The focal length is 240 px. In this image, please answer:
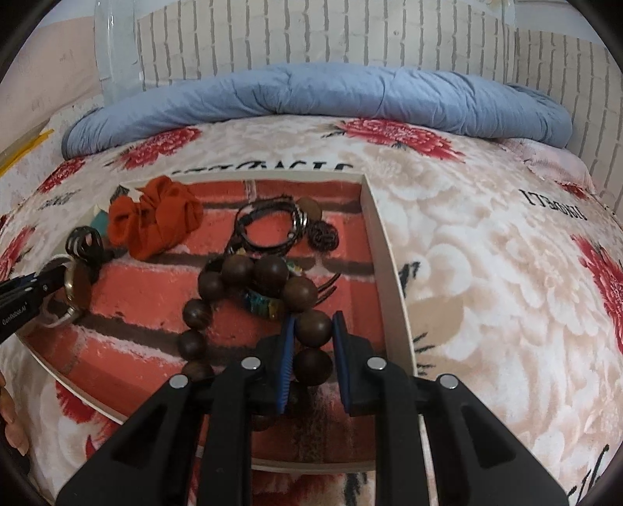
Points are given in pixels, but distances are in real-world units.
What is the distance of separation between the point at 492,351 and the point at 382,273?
0.333ft

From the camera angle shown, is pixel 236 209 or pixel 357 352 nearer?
pixel 357 352

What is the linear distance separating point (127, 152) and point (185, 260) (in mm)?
569

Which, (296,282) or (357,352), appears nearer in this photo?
(357,352)

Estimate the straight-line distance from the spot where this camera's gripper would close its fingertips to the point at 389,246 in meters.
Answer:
0.069

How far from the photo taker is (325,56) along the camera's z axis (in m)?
0.732

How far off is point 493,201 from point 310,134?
1.131 ft

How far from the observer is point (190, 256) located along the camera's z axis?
18.6 cm

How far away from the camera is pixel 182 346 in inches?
4.56

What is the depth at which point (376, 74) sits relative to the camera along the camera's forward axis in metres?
0.518

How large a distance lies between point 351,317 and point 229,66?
1.114 metres

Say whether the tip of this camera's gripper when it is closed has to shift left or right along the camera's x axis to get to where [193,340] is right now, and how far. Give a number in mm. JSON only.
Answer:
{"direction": "left", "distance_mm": 69}

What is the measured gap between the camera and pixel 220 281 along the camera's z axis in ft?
0.422

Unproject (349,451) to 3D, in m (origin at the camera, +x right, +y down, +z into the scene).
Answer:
(0.019, 0.100, 0.091)

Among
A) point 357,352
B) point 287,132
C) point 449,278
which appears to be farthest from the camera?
point 287,132

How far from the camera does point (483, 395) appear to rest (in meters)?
0.103

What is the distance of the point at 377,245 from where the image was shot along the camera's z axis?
0.586ft

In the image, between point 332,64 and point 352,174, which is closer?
point 352,174

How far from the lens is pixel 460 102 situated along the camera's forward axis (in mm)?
466

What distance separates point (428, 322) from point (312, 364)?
9.5cm

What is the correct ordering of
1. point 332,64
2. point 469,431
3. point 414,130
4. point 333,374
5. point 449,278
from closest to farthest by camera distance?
point 469,431
point 333,374
point 449,278
point 414,130
point 332,64

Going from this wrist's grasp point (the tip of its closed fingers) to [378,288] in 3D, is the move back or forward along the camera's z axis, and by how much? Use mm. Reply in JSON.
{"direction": "forward", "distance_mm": 35}

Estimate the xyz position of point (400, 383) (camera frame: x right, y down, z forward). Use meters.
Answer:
(0.028, 0.040, 0.064)

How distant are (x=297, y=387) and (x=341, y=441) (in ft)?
0.129

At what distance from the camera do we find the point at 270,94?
510mm

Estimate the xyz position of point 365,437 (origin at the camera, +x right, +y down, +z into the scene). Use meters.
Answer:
(0.027, 0.095, 0.096)

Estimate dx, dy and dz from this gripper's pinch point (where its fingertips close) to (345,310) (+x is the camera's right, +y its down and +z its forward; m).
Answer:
(0.021, 0.000, 0.025)
